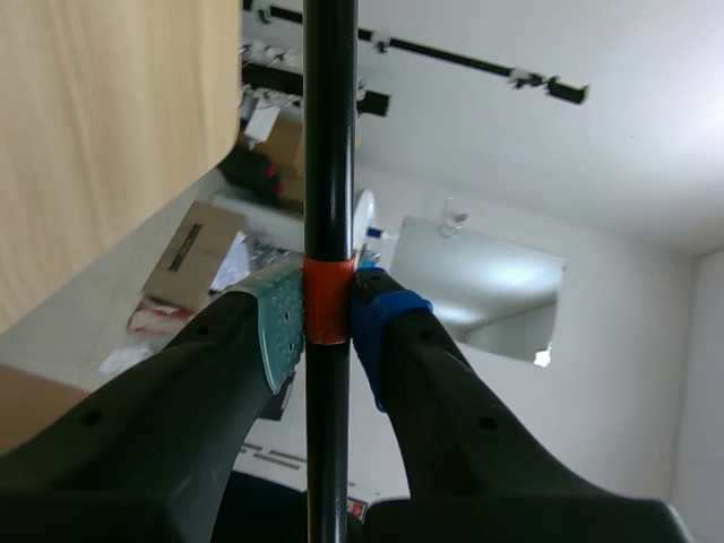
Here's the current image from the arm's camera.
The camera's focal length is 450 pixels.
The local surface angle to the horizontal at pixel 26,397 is 80 degrees.
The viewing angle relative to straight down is 85 degrees.
